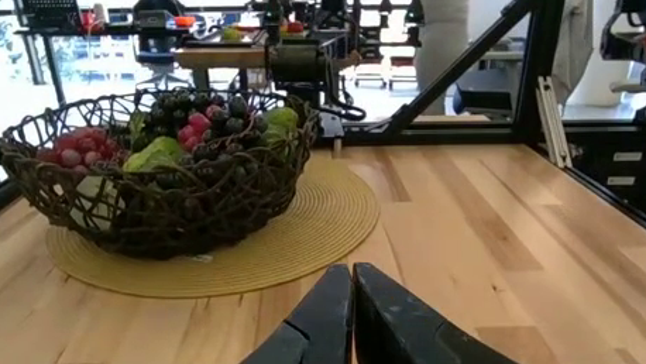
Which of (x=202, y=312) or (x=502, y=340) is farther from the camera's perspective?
(x=202, y=312)

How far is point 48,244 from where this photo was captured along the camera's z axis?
0.451 metres

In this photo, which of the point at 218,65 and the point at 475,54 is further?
the point at 218,65

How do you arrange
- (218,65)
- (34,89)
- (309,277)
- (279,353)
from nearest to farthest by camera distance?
(279,353)
(309,277)
(218,65)
(34,89)

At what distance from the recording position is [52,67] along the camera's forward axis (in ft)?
13.427

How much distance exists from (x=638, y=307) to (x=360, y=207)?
27.7 centimetres

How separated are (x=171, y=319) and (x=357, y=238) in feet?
0.655

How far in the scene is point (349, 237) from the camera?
0.468 meters

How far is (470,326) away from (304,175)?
331 mm

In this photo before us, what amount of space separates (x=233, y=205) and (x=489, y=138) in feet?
1.699

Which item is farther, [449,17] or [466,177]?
[449,17]

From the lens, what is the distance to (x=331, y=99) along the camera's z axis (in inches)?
29.78

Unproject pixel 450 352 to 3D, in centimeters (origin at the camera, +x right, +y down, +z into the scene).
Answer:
(1.8, 2.4, 6.3)

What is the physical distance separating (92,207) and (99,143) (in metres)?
0.134

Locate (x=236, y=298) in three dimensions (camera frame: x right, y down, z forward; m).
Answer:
(-0.072, 0.097, 0.372)

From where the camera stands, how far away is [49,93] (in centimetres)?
414.7

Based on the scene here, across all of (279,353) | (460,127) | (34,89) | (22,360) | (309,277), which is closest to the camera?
(279,353)

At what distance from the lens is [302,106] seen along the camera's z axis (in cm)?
51.3

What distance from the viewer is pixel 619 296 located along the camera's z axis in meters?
0.381

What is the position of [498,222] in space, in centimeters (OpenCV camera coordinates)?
(19.1, 4.4, 50.2)

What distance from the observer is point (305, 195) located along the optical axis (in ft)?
1.841

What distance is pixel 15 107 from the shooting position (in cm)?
401.8

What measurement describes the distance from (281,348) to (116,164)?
454 millimetres
